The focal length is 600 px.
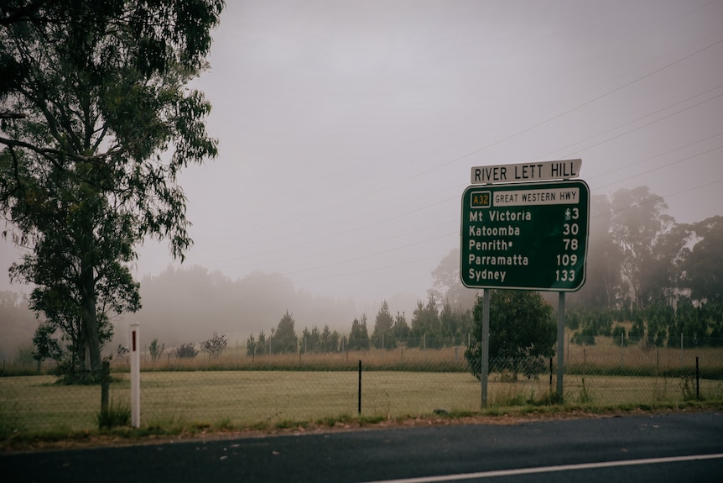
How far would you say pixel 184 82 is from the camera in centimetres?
2905

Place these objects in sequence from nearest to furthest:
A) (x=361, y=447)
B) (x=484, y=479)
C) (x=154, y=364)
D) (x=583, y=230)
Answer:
(x=484, y=479), (x=361, y=447), (x=583, y=230), (x=154, y=364)

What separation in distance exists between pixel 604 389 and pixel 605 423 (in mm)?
16117

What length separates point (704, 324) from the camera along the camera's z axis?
170ft

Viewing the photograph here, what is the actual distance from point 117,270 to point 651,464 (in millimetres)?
29066

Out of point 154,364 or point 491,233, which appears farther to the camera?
point 154,364

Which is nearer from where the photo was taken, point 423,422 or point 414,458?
point 414,458

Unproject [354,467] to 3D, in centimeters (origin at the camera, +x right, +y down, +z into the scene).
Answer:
(-9, 273, 730)

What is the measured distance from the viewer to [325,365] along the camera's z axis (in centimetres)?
4056

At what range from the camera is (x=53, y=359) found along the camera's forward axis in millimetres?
35375

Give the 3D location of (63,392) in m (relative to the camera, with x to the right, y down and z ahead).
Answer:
(-12.40, 6.28, 25.09)

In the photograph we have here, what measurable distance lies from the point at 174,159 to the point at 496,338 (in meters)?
16.4

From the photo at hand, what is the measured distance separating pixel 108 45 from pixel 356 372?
27105 millimetres

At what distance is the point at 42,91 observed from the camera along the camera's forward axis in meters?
15.8

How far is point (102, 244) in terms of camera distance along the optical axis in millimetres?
26484

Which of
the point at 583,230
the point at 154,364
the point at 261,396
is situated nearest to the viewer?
the point at 583,230

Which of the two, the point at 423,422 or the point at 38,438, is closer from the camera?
the point at 38,438

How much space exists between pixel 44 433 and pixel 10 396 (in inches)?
614

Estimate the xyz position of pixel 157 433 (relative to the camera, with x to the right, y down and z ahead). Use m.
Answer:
(-3.13, 2.93, 9.26)

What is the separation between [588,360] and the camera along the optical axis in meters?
39.3

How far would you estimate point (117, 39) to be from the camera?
18.9m

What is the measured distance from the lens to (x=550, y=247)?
1309 centimetres

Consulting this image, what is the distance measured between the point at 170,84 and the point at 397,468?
25.4m
